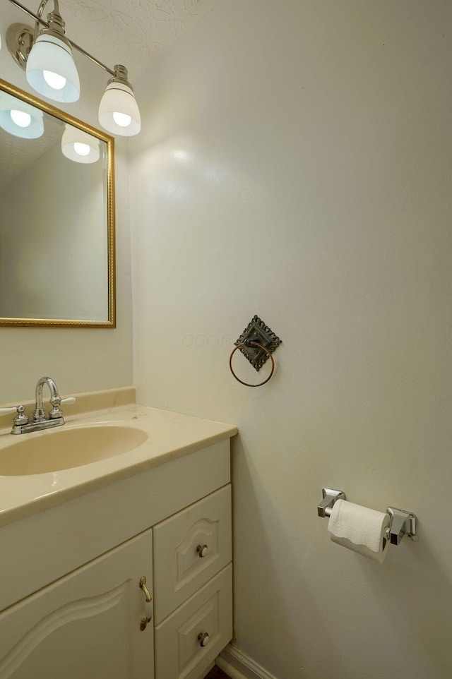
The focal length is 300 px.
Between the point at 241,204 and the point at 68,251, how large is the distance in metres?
0.68

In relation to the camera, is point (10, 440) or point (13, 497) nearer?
point (13, 497)

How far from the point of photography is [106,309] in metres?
1.25

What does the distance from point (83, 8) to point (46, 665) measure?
179cm

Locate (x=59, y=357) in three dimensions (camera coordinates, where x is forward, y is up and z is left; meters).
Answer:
(1.11, -0.07, 0.61)

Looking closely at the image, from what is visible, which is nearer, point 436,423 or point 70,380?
point 436,423

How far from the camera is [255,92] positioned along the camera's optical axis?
3.08ft

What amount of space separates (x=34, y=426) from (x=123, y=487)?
1.49ft

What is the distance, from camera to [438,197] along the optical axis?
649 millimetres

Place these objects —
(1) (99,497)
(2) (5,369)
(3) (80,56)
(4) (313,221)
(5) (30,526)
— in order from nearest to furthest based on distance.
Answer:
1. (5) (30,526)
2. (1) (99,497)
3. (4) (313,221)
4. (2) (5,369)
5. (3) (80,56)

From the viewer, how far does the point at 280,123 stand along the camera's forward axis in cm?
89

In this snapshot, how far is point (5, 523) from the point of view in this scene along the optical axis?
0.51 m

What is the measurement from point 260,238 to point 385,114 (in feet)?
1.35

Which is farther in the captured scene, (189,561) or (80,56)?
(80,56)

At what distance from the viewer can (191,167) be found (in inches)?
43.0

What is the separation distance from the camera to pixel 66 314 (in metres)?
1.12

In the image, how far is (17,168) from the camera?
3.29 ft

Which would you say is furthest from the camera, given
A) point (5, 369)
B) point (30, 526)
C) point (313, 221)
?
point (5, 369)

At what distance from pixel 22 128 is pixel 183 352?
93 cm

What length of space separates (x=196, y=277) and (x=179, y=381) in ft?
1.30

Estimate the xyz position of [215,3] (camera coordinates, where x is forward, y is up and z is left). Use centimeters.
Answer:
(102, 114, 4)

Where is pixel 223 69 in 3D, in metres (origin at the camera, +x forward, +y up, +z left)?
(1.01, 0.91, 0.01)

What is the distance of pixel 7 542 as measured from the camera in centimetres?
52
